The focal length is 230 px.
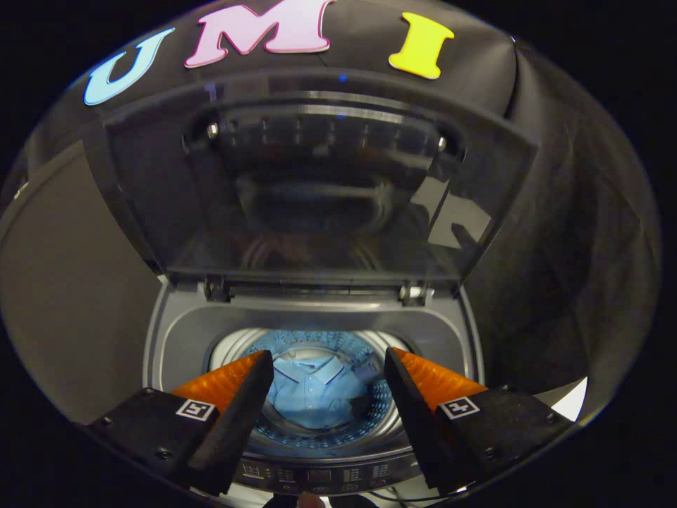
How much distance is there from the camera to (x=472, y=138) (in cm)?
14.3

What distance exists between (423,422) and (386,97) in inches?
8.35

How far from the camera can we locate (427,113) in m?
0.131

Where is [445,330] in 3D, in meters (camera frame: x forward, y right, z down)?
(0.248, 0.132, 0.106)

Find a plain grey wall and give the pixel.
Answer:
[65,296]

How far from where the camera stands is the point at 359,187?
0.577 ft

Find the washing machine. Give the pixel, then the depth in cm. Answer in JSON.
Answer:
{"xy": [312, 317], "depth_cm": 25.3}

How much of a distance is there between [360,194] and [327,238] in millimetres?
57

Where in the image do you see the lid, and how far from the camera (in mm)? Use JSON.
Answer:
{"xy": [319, 190], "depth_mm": 175}

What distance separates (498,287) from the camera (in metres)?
0.619

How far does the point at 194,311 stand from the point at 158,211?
13.5 cm

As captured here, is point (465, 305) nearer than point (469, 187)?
No

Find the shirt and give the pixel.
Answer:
(313, 395)

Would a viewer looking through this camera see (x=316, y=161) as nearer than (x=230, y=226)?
Yes

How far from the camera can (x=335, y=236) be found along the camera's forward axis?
0.695ft

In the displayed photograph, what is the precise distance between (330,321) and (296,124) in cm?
23.4

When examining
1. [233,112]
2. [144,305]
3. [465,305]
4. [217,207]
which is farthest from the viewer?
[465,305]

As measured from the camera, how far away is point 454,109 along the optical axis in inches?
4.94

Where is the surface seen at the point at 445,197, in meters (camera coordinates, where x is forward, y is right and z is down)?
(0.187, 0.096, -0.058)

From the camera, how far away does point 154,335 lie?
0.187 m

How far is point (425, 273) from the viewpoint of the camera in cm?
26.2
